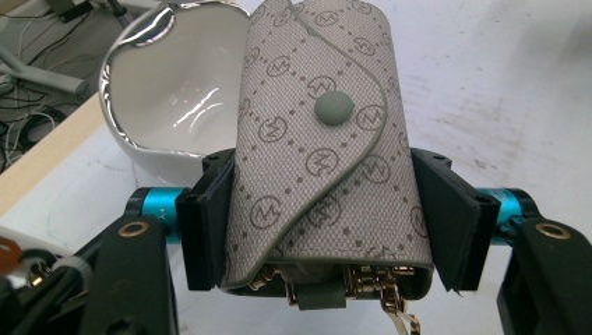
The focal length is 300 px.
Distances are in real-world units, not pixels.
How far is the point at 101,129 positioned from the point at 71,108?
48.00 inches

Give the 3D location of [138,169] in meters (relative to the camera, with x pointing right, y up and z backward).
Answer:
(-0.139, -0.002, -0.268)

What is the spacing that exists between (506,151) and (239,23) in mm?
236

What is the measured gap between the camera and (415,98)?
0.944ft

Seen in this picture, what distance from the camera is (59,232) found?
0.258 m

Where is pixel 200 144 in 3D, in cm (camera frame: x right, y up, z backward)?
(-8.1, 2.0, -25.7)

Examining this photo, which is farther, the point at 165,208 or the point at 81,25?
the point at 81,25

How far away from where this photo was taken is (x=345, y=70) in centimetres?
9.2

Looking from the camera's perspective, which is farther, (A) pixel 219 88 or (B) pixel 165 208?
(A) pixel 219 88

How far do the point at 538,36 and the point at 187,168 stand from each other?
36.8cm

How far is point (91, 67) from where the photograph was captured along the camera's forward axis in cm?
141.4

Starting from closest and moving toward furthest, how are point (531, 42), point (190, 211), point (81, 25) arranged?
point (190, 211), point (531, 42), point (81, 25)

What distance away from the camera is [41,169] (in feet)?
1.040

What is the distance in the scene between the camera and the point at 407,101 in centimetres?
28.7

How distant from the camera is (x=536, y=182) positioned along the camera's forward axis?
23.1cm

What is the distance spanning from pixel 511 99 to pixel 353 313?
23.5 cm

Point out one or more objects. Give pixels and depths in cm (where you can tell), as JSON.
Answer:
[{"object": "round grey stud", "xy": [333, 110]}, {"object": "bowl", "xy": [168, 105], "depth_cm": 25.4}, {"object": "key pouch", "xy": [321, 147]}]

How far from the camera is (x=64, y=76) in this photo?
4.252 ft
